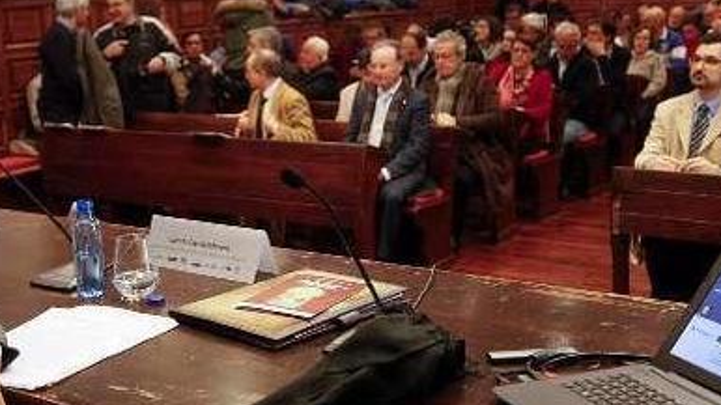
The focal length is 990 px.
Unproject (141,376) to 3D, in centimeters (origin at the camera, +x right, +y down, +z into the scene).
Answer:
(-35, 28, 152)

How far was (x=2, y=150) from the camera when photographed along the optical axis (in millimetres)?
6906

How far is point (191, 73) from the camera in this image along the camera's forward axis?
6.63 metres

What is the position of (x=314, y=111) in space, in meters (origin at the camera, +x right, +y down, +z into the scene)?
(-0.28, -0.55, 6.00)

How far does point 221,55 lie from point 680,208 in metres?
4.71

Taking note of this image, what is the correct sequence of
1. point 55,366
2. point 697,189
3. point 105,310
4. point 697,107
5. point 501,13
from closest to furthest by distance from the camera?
point 55,366, point 105,310, point 697,189, point 697,107, point 501,13

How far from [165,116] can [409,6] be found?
678 centimetres

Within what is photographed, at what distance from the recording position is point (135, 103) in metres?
6.40

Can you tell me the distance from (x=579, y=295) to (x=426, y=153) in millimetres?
3010

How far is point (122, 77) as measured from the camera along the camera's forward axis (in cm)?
639

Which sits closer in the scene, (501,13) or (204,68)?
(204,68)

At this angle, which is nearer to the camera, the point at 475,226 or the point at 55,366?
the point at 55,366

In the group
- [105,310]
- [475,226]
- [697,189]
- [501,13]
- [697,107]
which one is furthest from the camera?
[501,13]

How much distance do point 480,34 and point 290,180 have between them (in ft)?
25.2

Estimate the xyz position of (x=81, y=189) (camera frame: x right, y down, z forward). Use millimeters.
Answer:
(-1361, -67, 4702)

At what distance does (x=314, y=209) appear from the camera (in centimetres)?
405

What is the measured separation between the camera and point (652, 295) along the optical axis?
4011mm

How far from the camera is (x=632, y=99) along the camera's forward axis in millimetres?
7725

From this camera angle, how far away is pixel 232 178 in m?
4.23

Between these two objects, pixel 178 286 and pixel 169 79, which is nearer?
pixel 178 286

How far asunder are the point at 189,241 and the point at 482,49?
7.03 metres

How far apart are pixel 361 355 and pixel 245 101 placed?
6.09m

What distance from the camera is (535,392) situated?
4.59ft
